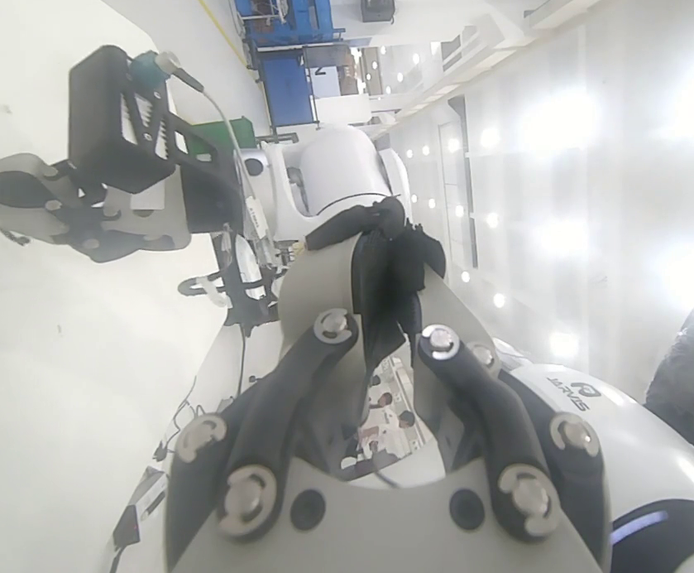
Using depth, how far is the surface at (x=531, y=217) from the bunched black cloth located at (x=391, y=276)? Reply in plain English. Estimated: 4.83 meters.
What's the z-distance of the bunched black cloth located at (x=391, y=276) from the camera? Reply in plain English. Its depth is about 0.14 meters.
I wonder if the surface at (x=204, y=440) is further away from the camera than the surface at (x=380, y=63). no
Which has the larger distance to the camera, the surface at (x=462, y=269) or the surface at (x=175, y=353)? Reply in plain English. Farther: the surface at (x=462, y=269)
Guess how far the surface at (x=531, y=217) is from the lens. Reply in plain English. I'd say 4.28 meters.
i need the depth for the surface at (x=586, y=346)
Reply in plain English. 3.96 meters from the camera.
I want to know how far the surface at (x=530, y=97) is from the camera. Reply in plain English. Depth: 3.68 meters.
